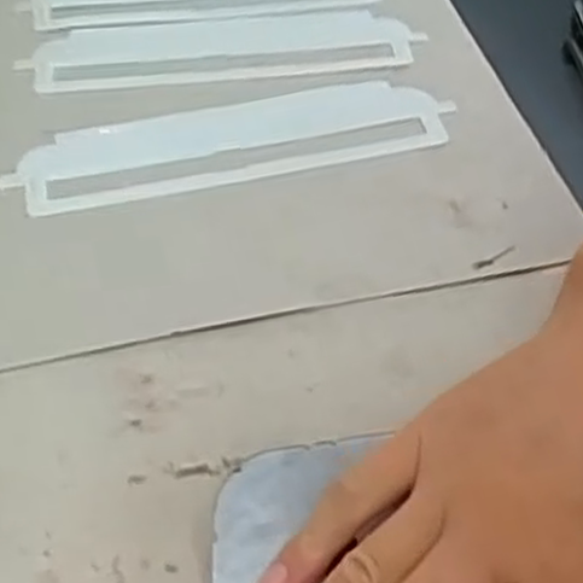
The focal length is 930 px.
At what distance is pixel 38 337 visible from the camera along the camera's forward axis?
1.082 feet

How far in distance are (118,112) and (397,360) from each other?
0.586 ft

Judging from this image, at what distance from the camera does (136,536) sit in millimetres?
283

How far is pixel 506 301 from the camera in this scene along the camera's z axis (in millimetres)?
336

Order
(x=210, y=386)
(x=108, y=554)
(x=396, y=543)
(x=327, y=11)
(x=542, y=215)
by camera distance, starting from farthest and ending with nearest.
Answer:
(x=327, y=11) > (x=542, y=215) > (x=210, y=386) > (x=108, y=554) > (x=396, y=543)

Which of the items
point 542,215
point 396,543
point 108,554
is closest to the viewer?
point 396,543

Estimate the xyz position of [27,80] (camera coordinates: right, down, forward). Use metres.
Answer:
(-0.121, -0.097, 0.427)

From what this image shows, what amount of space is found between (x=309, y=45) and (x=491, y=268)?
0.161 metres

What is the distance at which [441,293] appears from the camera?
339mm

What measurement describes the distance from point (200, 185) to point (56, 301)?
78mm

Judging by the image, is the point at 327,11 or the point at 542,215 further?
the point at 327,11

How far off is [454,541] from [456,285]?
11.9 centimetres

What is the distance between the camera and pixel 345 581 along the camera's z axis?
0.249 meters

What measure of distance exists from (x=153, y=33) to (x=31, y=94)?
0.073 m

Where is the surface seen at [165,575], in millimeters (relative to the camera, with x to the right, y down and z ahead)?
(-36, 82, 275)

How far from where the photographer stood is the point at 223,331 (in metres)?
0.330

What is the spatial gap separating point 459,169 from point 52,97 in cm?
18.4

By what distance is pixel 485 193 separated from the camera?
0.370 metres

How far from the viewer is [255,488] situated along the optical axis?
280 mm

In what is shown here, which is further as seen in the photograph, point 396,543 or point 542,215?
point 542,215

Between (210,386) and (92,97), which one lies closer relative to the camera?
(210,386)

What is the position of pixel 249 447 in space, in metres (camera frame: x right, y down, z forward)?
(-0.014, 0.050, 0.304)

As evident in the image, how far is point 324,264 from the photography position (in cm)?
35.1
